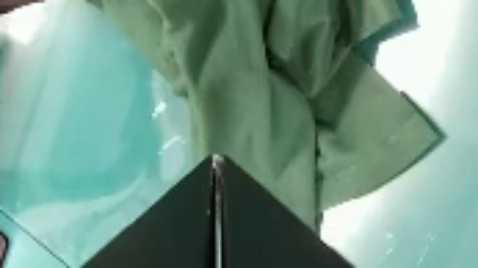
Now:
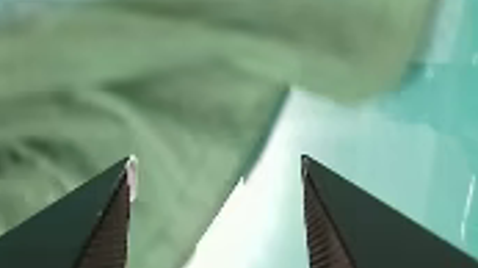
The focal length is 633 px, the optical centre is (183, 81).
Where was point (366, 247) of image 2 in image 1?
on the gripper
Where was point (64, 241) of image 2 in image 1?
on the gripper
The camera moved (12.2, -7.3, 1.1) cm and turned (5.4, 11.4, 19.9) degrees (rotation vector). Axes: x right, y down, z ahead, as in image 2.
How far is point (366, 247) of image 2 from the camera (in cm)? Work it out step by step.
In image 1: it moves with the camera, so can't triangulate
Depth by eye ≈ 12.5 cm
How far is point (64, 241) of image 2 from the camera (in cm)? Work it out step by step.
In image 1: it moves with the camera, so can't triangulate
Depth by eye ≈ 11.7 cm
